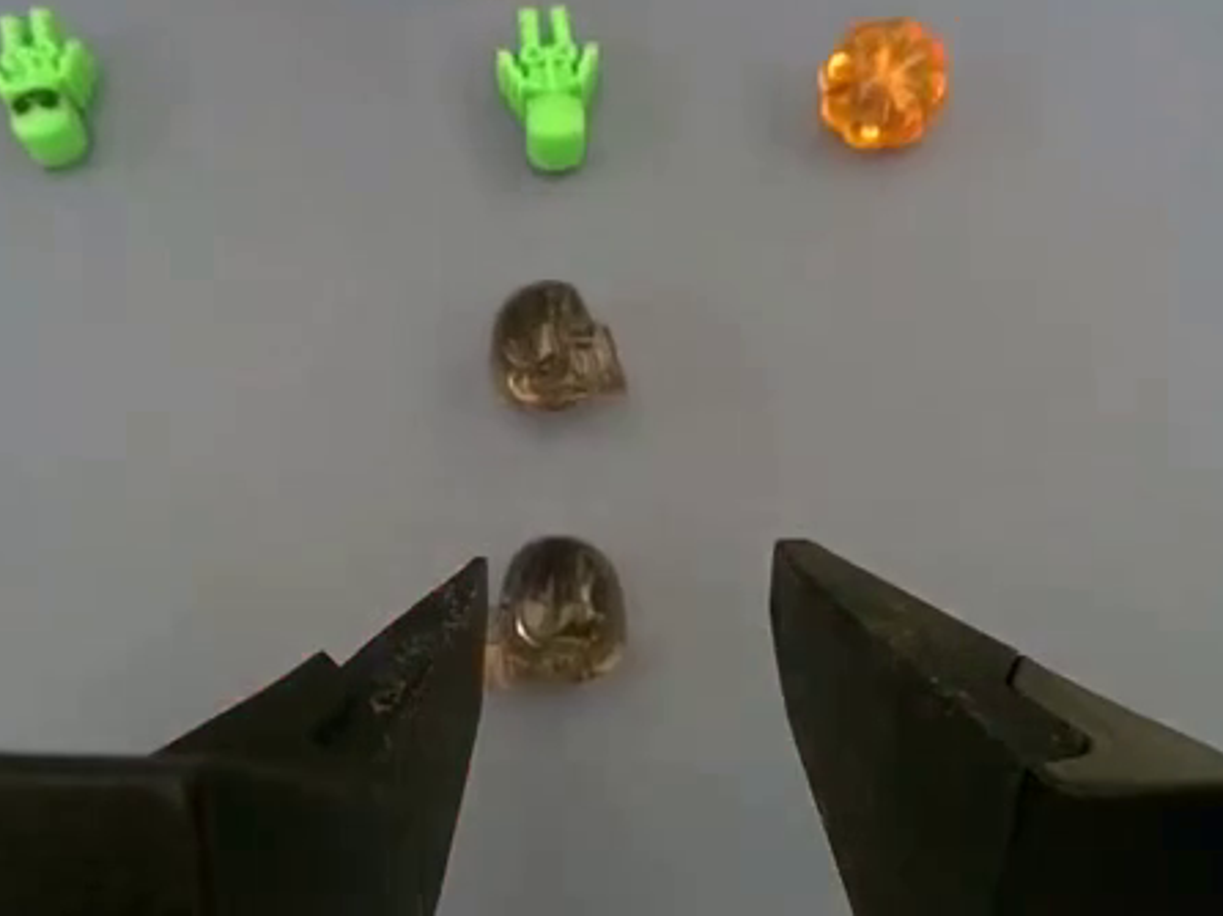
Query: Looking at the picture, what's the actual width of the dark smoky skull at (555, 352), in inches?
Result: Approx. 0.8 in.
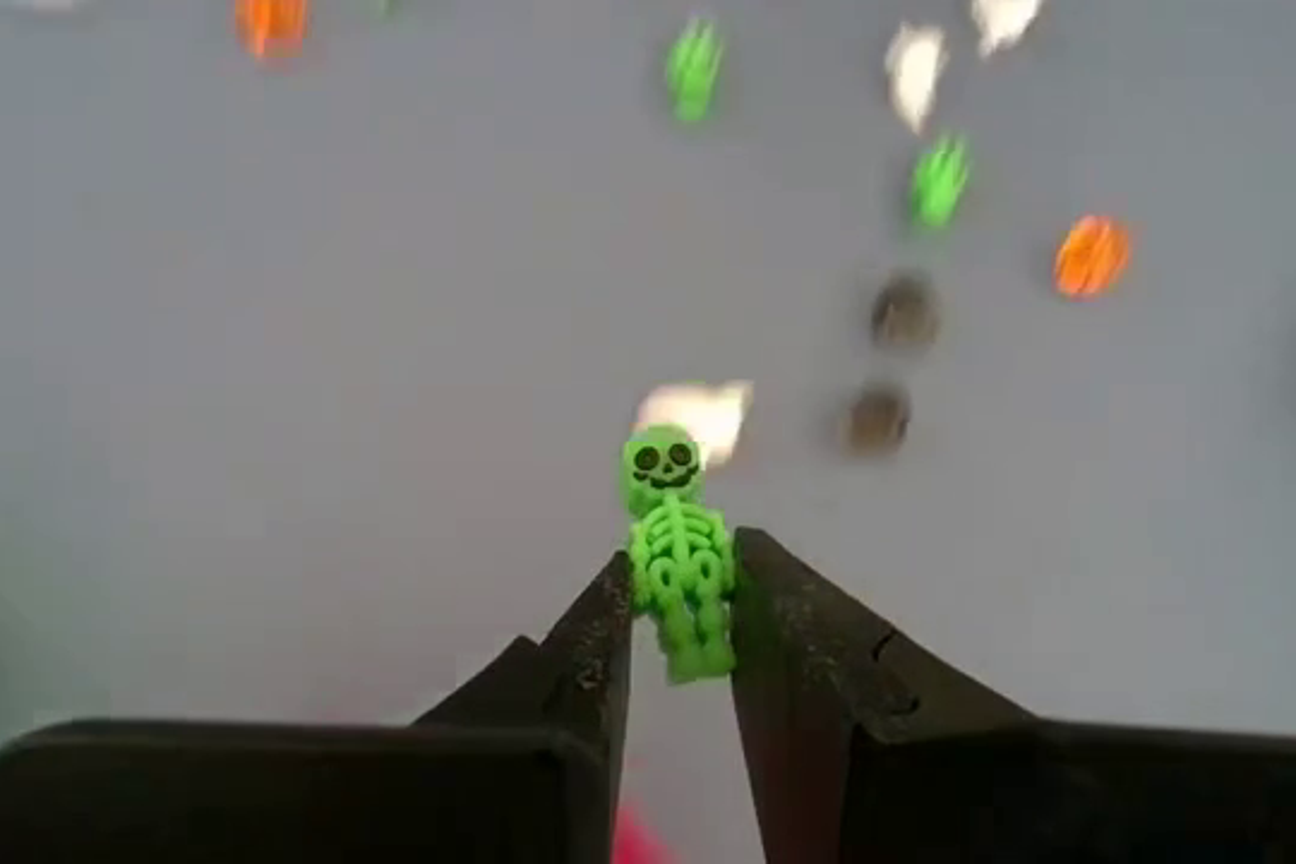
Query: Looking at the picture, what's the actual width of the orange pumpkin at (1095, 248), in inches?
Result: Approx. 1.0 in.
